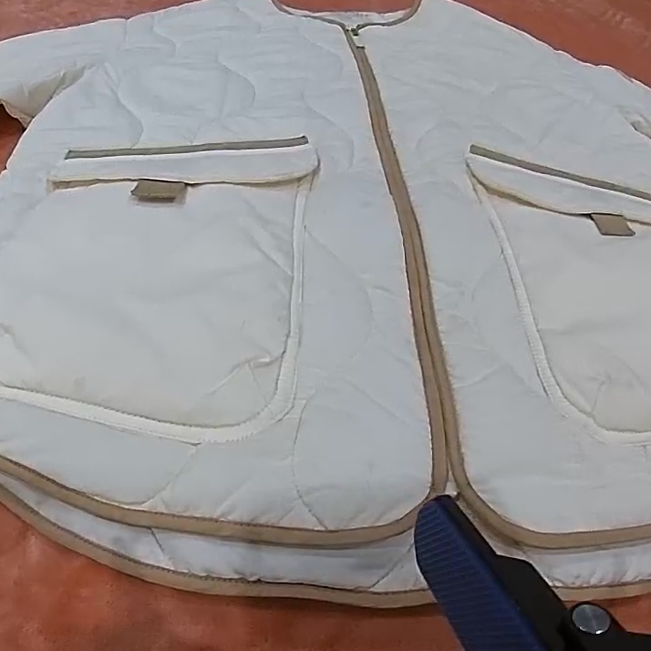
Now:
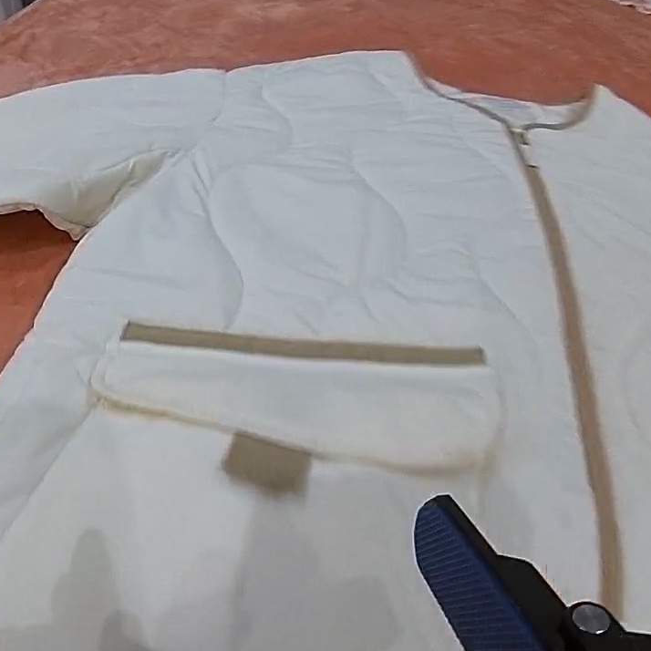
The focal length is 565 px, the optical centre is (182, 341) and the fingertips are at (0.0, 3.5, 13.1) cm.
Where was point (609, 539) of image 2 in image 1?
[407, 218]
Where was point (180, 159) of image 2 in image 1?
[96, 69]
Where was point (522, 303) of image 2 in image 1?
[340, 116]
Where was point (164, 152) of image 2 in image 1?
[84, 66]
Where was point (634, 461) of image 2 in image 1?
[426, 183]
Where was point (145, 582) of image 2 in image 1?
[89, 253]
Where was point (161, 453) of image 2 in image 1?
[95, 197]
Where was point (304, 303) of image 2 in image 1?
[183, 129]
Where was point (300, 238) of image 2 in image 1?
[180, 99]
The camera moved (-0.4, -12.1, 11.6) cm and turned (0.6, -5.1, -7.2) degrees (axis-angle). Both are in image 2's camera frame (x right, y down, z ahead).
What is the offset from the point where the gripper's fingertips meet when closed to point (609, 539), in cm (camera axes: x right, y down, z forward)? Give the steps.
In image 1: (407, 218)
Lens distortion: too large to triangulate
Depth by eye ≈ 15.7 cm
Right of the camera ≈ 16.0 cm
Down from the camera ≈ 7.4 cm
Offset = (right, down, depth) − fingertips = (16.0, 7.4, 15.7) − (0.0, 3.5, 13.1) = (16.0, 3.9, 2.6) cm
Between the fingers? no
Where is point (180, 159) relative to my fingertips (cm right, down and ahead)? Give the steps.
In image 1: (96, 69)
Lens distortion: too large to triangulate
Depth by eye ≈ 31.8 cm
Right of the camera ≈ -0.1 cm
Down from the camera ≈ -10.6 cm
Offset = (right, down, depth) − fingertips = (-0.1, -10.6, 31.8) − (0.0, 3.5, 13.1) = (-0.1, -14.1, 18.7) cm
Between the fingers? no
